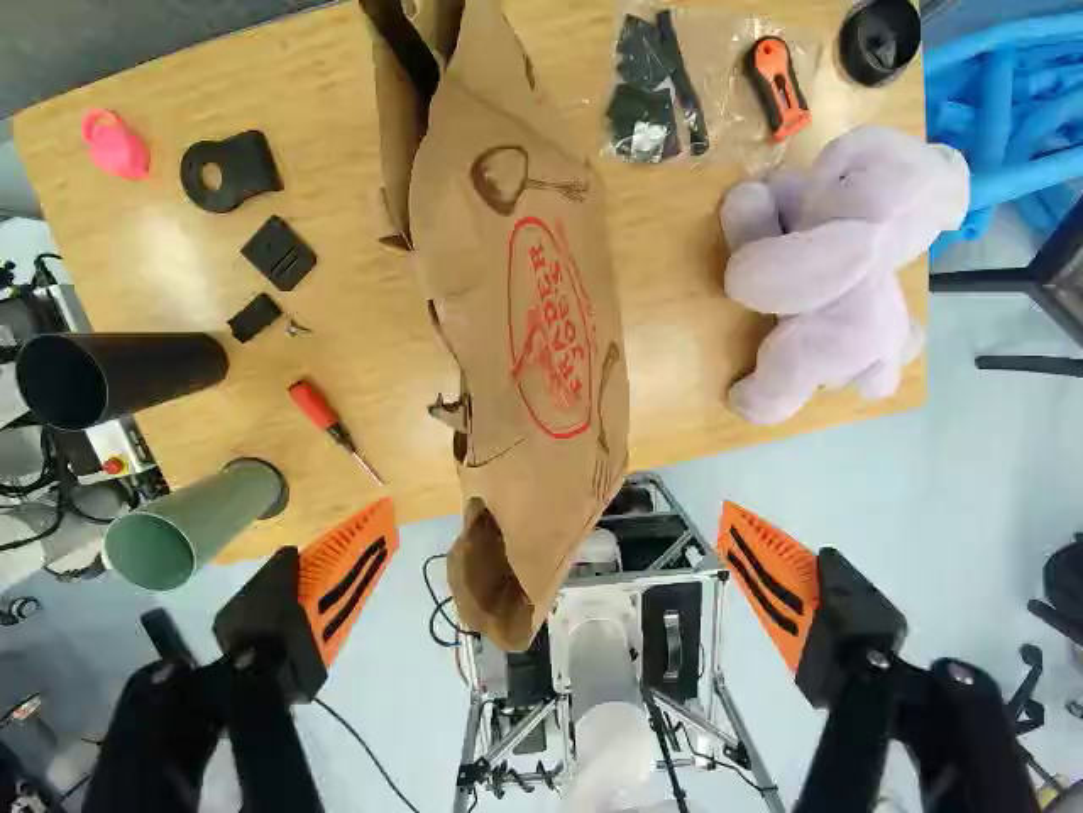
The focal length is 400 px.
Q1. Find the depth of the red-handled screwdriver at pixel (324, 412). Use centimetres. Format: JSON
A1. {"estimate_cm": 51.2}

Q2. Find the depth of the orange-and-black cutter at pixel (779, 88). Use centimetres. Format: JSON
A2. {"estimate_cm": 44.6}

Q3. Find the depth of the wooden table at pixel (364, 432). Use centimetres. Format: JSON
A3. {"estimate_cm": 54.2}

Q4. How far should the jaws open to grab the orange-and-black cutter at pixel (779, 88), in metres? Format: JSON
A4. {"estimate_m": 0.045}

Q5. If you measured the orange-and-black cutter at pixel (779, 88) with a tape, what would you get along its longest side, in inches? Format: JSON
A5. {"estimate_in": 4.1}

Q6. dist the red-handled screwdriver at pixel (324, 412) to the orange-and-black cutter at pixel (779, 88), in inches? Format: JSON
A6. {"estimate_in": 26.0}

